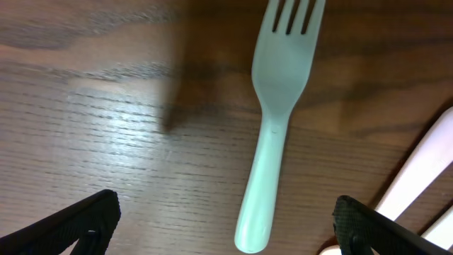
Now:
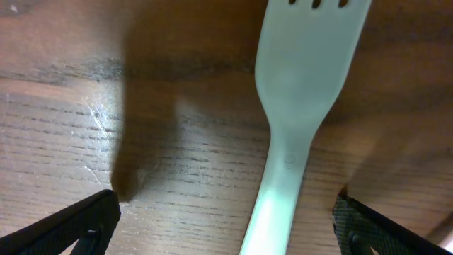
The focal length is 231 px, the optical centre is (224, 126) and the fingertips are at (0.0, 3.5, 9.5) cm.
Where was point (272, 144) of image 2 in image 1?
[263, 119]
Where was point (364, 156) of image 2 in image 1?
[324, 132]
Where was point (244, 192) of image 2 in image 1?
[243, 162]
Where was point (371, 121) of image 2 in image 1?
[328, 107]
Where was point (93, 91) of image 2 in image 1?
[140, 86]
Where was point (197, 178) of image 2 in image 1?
[208, 152]
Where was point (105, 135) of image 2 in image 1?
[145, 119]
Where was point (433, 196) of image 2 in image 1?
[375, 162]
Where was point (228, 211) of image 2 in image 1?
[231, 179]
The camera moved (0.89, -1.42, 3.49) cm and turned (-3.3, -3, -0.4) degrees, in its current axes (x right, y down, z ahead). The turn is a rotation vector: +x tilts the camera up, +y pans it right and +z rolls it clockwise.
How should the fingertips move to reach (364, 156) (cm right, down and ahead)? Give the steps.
Match in image 1: (324, 132)
Lens distortion: small
With the camera's turn undone = (324, 132) rotated by (3.3, 3, 0.4) degrees = (339, 119)
Disparity in y = 119 - 156 = -37 px
Pixels from centre = 119 - 126 = -7 px
Depth = (focal length * move down - pixels from centre * move ahead) / disparity = (231 * (-1.42) - (-7) * 3.49) / (-37) = (-328.02 - (-24.43)) / (-37) = -303.59 / (-37) = 8.2 cm
Right of the camera = (x - centre x) * depth / focal length = (364 - 224) * 8.2 / 231 = 5.0 cm
Down from the camera = (y - centre y) * depth / focal length = (156 - 126) * 8.2 / 231 = 1.1 cm
From the fingertips = (right, down, depth) - fingertips = (5.0, 1.1, 8.2) - (0.0, 3.5, 9.5) = (5.0, -2.4, -1.3) cm
Between the fingers? no
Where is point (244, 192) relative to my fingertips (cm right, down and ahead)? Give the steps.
Match in image 1: (243, 162)
Lens distortion: small
With the camera's turn undone = (243, 162) rotated by (3.3, 3, 0.4) degrees = (255, 149)
Disparity in y = 149 - 192 = -43 px
Pixels from centre = 149 - 126 = 23 px
Depth = (focal length * move down - pixels from centre * move ahead) / disparity = (231 * (-1.42) - 23 * 3.49) / (-43) = (-328.02 - 80.27) / (-43) = -408.29 / (-43) = 9.5 cm
Right of the camera = (x - centre x) * depth / focal length = (244 - 224) * 9.5 / 231 = 0.8 cm
Down from the camera = (y - centre y) * depth / focal length = (192 - 126) * 9.5 / 231 = 2.7 cm
From the fingertips = (right, down, depth) - fingertips = (0.8, 2.7, 9.5) - (0.0, 3.5, 9.5) = (0.8, -0.8, 0.0) cm
Between the fingers? yes
